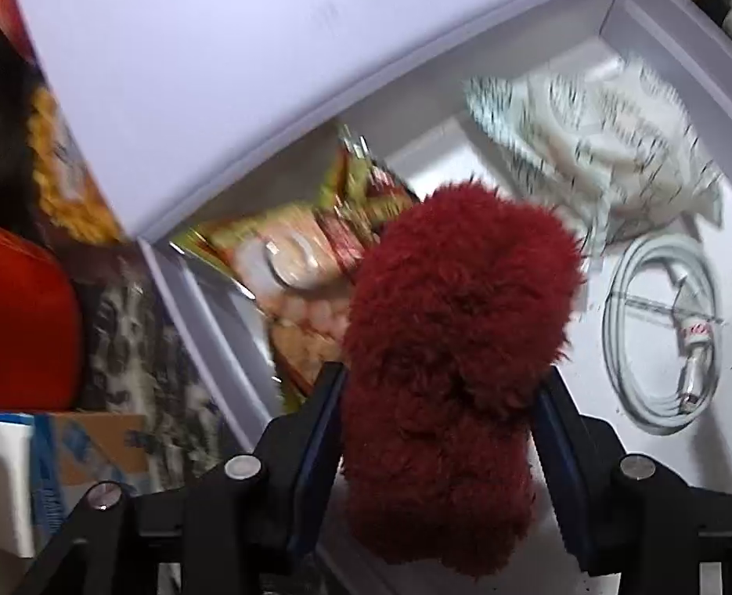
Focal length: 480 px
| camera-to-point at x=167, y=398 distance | 19.5 cm |
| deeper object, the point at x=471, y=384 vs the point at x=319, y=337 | the point at x=319, y=337 |
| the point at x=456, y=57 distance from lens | 15.2 cm |
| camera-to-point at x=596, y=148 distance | 13.9 cm |
